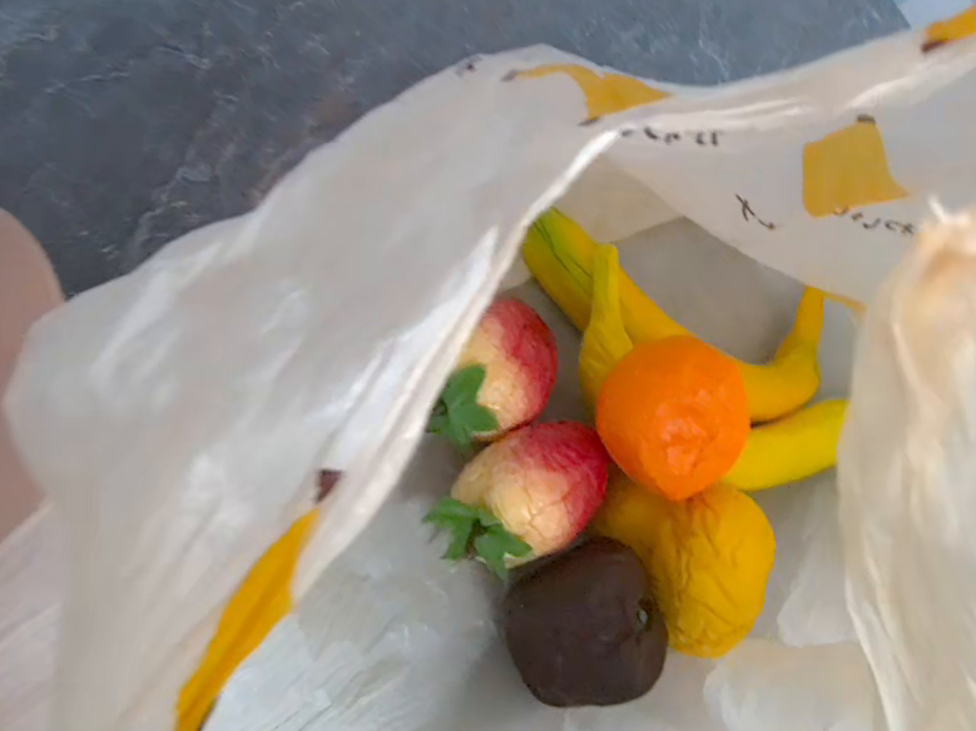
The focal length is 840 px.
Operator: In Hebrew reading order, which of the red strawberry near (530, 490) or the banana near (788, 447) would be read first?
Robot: the banana
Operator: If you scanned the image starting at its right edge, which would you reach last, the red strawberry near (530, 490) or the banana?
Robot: the red strawberry
